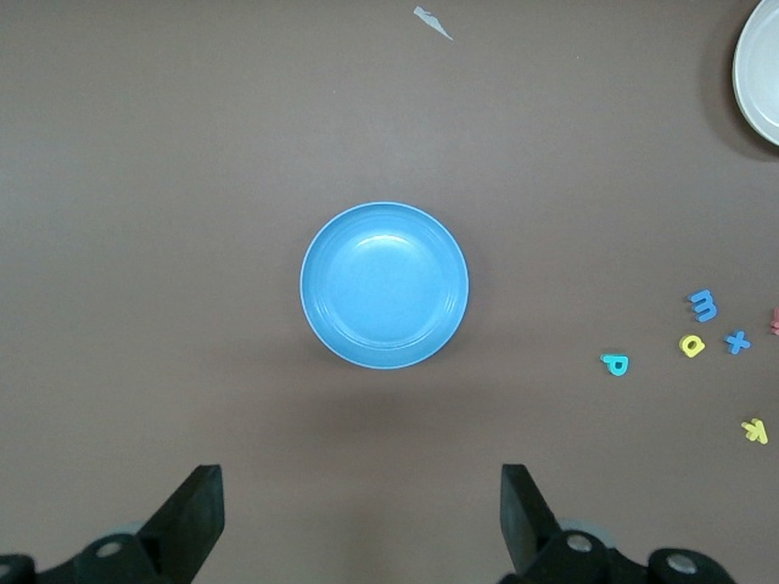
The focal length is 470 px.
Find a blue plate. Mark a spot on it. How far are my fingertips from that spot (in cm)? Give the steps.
Where the fingertips would meet: at (363, 475), depth ~ 16.4 cm
Blue plate: at (385, 273), depth ~ 56.7 cm
Ahead = object depth - fingertip depth = 56.7 - 16.4 = 40.3 cm
Right of the fingertips ~ 0.1 cm
Down from the fingertips ~ -9.1 cm
Straight-line distance = sqrt(ahead**2 + right**2 + down**2) = sqrt(40.3**2 + 0.1**2 + (-9.1)**2) = 41.3 cm
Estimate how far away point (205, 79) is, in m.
0.545
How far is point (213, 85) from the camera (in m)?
0.546
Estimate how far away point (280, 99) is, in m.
0.548
